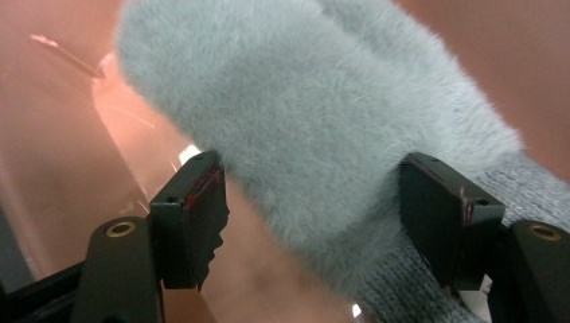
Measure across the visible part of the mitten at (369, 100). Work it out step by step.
True span: about 8.0 cm
Endpoints: (260, 206), (435, 37)
Apparent span = sqrt((435 - 260)^2 + (206 - 37)^2) = 243 px
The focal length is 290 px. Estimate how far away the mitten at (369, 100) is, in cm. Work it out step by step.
Distance from the camera = focal length * true span / apparent span = 290 * 8.0 / 243 = 9.5 cm
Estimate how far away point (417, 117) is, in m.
0.091
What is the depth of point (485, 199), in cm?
6.6
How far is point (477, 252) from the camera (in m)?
0.067
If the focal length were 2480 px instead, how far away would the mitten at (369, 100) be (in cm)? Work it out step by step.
Distance from the camera = focal length * true span / apparent span = 2480 * 8.0 / 243 = 81.6 cm
